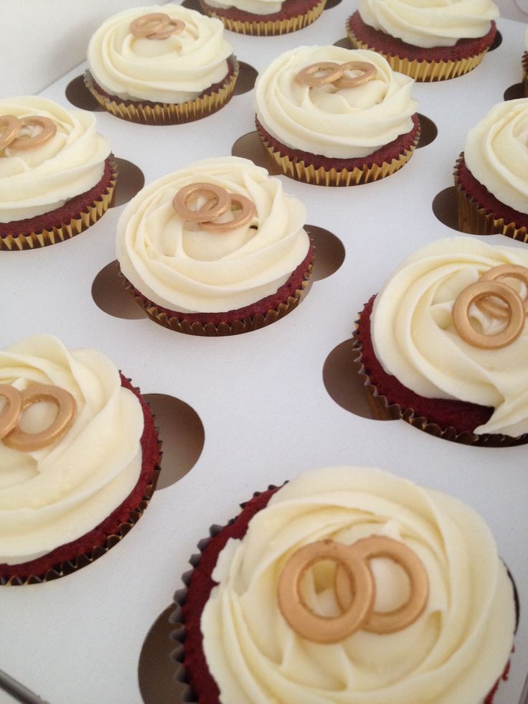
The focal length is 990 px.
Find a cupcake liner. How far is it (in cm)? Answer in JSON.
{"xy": [220, 327], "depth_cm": 32.7}
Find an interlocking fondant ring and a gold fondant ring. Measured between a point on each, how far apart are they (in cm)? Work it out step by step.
Interlocking fondant ring: at (351, 588), depth ≈ 24.1 cm
Gold fondant ring: at (305, 613), depth ≈ 24.0 cm
Offset across the image ≈ 1.2 cm
Depth offset = 24.1 − 24.0 = 0.1 cm
Distance = √(offset across the image² + depth offset²) = √(1.2² + 0.1²) = 1.2 cm
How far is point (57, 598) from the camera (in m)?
0.277
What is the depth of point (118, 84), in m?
0.397
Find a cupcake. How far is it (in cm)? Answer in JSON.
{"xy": [214, 248], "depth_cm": 32.3}
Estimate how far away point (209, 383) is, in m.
0.318
